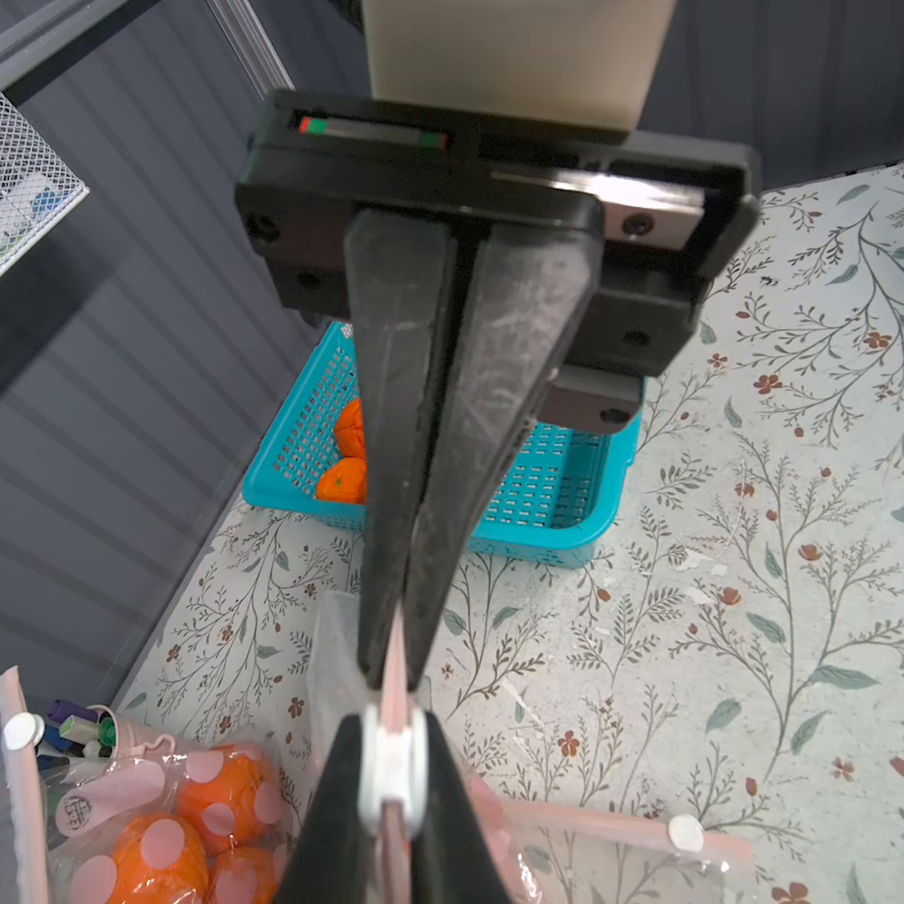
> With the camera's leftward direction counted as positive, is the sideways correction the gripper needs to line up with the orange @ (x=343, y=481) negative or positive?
Positive.
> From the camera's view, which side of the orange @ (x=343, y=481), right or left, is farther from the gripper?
Left.
